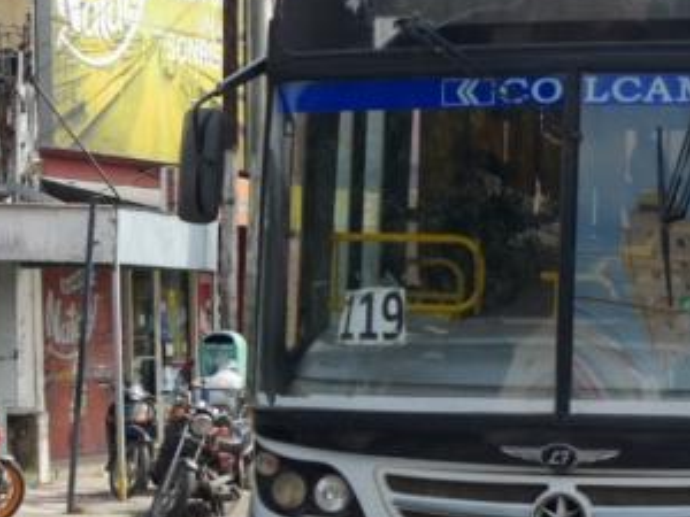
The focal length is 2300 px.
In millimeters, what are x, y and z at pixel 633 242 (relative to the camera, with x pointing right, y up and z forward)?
(1038, 57, 8307)

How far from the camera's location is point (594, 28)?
846 cm

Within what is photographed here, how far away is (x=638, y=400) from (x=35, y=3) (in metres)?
19.3

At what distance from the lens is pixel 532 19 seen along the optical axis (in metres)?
8.53

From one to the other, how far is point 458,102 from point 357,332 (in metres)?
0.93

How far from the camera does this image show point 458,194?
335 inches

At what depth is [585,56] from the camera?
8.42 meters

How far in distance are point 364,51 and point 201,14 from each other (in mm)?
22135

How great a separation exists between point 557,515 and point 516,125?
4.74 feet

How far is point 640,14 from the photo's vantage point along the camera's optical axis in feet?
27.7

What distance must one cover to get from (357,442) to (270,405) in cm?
42

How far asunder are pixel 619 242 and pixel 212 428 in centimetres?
1312

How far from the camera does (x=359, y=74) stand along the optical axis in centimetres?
869

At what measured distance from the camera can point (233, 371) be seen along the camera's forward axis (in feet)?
73.4

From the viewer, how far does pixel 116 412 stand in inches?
861

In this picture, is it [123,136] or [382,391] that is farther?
[123,136]

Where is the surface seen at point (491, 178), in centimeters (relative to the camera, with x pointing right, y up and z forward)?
(54, 30, 850)

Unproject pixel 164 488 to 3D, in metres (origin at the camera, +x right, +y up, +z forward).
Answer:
(-1.59, -2.02, 20.22)

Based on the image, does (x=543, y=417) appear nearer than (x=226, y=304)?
Yes

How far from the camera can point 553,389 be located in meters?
8.24
